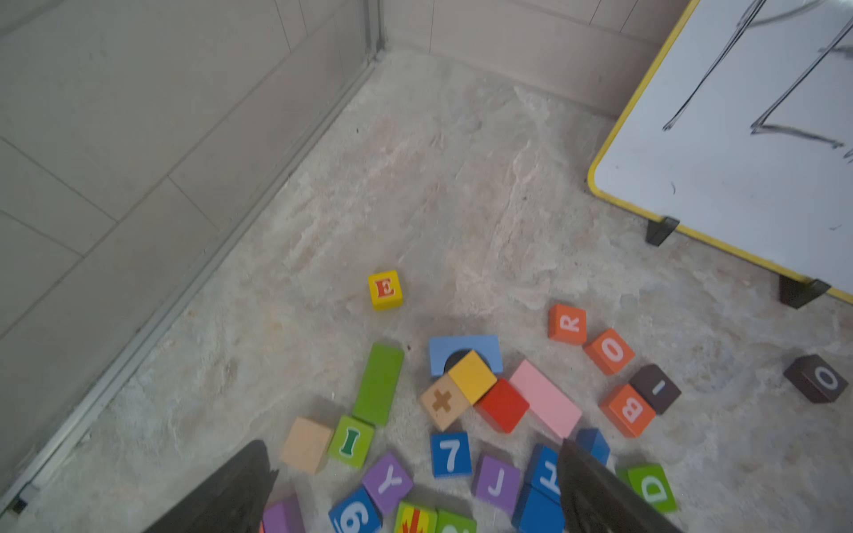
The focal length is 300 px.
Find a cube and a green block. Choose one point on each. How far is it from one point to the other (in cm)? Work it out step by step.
Cube: at (451, 450), depth ≈ 23.0 cm
Green block: at (374, 400), depth ≈ 24.3 cm
Offset across the image ≈ 6.9 cm
Depth offset = 24.3 − 23.0 = 1.3 cm
Distance = √(offset across the image² + depth offset²) = √(6.9² + 1.3²) = 7.0 cm
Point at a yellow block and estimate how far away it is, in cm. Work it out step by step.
Location: (472, 376)
Edge pixels: (459, 387), (487, 365)
Apparent size = √((487 − 459)² + (387 − 365)²) = 36 px
Physical size ≈ 2.8 cm
Distance from the camera = focal length × physical size / apparent size = 300 × 2.8 / 36 = 23.3 cm
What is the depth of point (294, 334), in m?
0.277
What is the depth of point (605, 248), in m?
0.323
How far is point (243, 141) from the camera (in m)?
0.348
